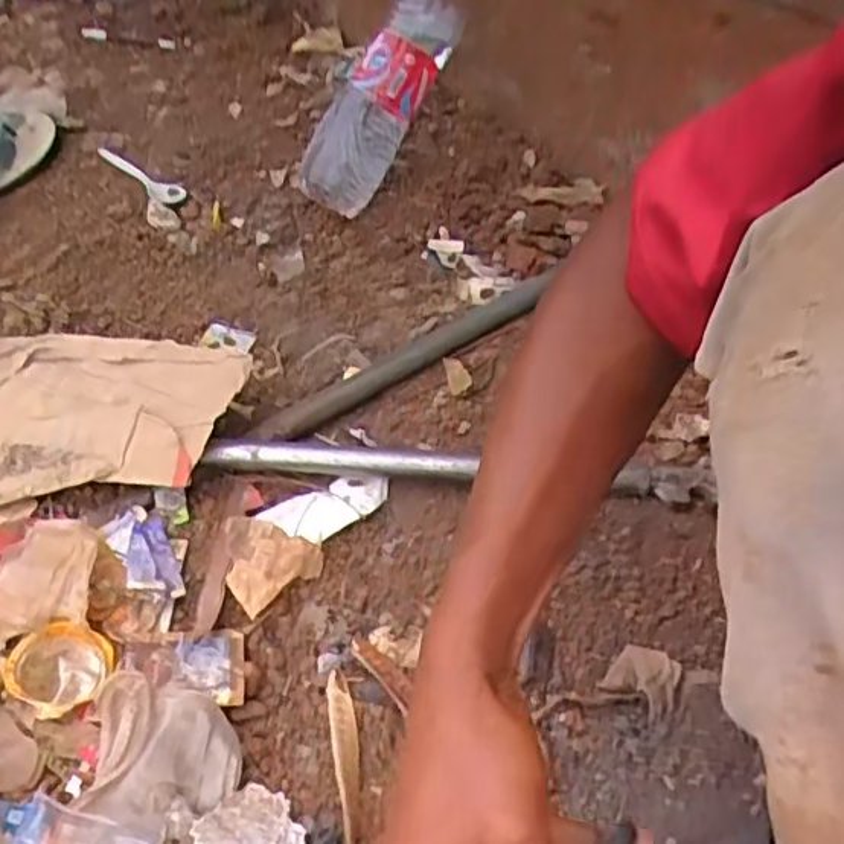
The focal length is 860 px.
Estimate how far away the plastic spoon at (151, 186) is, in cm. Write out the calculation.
Edges: (97, 153), (187, 197)
Real span parallel to the image plane ≈ 12.0 cm
Span in the image = sqrt((187 - 97)^2 + (197 - 153)^2) = 100 px
Depth = focal length * real span / span in the image = 860 * 12.0 / 100 = 103.2 cm
